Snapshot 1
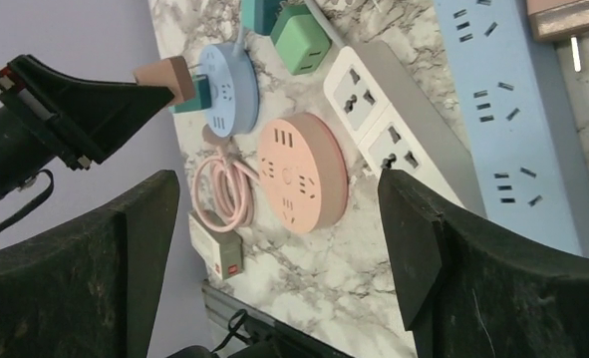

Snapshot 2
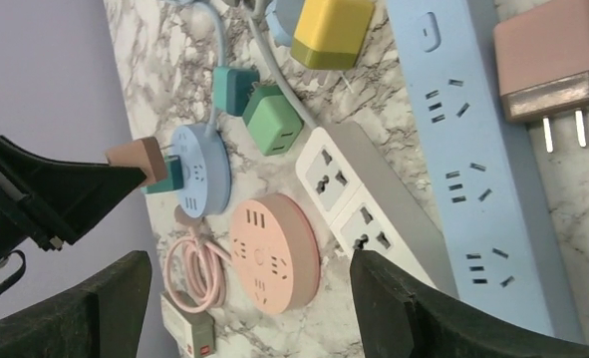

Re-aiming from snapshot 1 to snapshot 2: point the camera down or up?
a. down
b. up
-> b. up
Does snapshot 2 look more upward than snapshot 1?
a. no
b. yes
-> b. yes
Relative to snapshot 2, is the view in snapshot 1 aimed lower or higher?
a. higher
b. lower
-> b. lower
